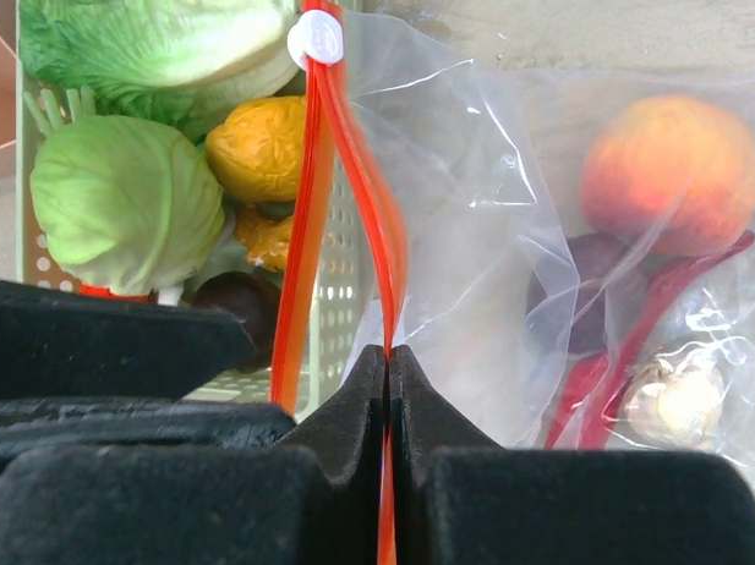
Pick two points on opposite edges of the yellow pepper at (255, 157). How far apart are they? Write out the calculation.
Physical span ~ 6.1 cm
Edges: (255, 99), (255, 203)
Apparent span = 203 - 99 = 104 px
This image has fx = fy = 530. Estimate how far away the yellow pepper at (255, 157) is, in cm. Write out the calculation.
Depth = focal length * physical span / apparent span = 530 * 6.1 / 104 = 31.1 cm
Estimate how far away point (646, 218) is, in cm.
24.4
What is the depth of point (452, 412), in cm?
9.5
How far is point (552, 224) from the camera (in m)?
0.309
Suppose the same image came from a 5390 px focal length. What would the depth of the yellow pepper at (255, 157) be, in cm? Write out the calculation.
Depth = focal length * physical span / apparent span = 5390 * 6.1 / 104 = 316.1 cm
